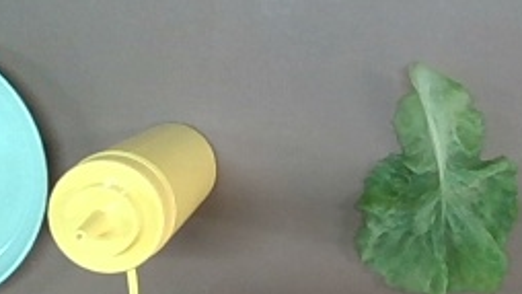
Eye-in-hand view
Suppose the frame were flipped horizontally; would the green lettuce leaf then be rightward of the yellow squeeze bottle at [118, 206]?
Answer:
No
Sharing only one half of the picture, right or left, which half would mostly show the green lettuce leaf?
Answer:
Right
